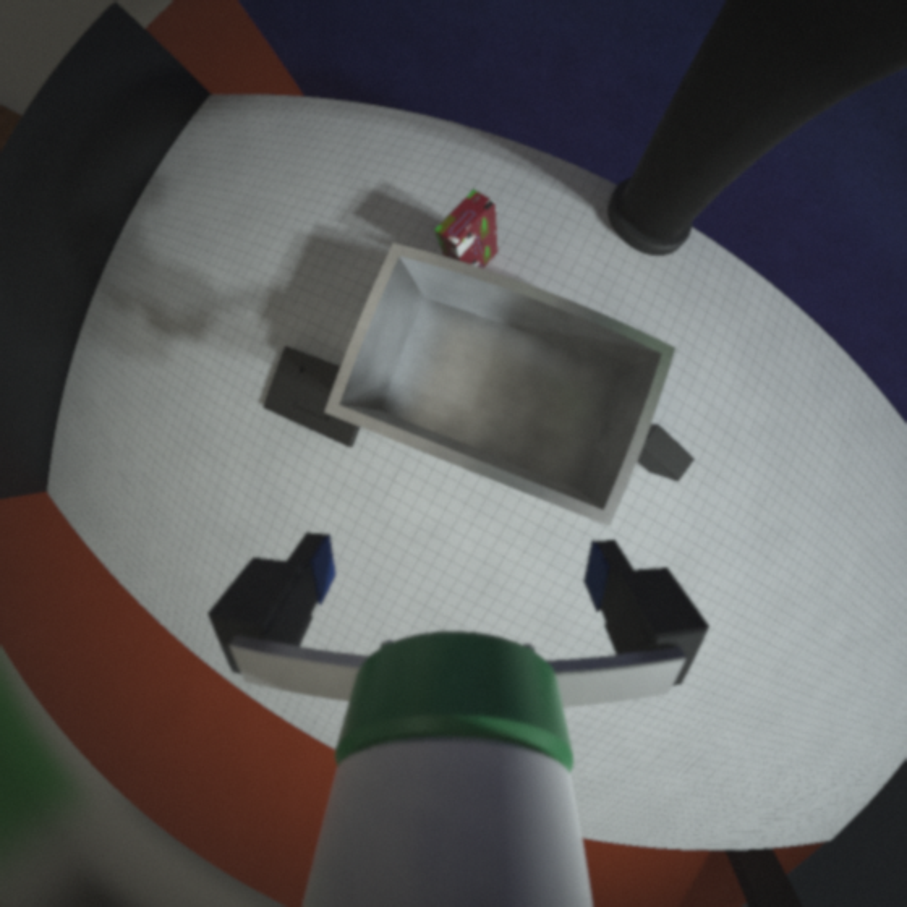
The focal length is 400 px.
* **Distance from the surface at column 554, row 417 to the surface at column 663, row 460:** 10.7 cm
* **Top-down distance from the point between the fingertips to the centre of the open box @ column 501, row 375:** 9.1 cm
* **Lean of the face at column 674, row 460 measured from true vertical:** 89 degrees
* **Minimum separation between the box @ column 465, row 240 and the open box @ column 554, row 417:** 1.6 cm
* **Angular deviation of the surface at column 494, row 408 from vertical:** 90 degrees
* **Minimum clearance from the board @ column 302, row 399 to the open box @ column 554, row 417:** 0.6 cm
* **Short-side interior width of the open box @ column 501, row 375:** 11.5 cm
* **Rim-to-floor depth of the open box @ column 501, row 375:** 9.8 cm
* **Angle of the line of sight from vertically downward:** 8 degrees
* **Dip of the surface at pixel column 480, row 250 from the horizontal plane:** 90 degrees
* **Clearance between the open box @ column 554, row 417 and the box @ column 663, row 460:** 1.2 cm
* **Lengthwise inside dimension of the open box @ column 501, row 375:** 19.7 cm
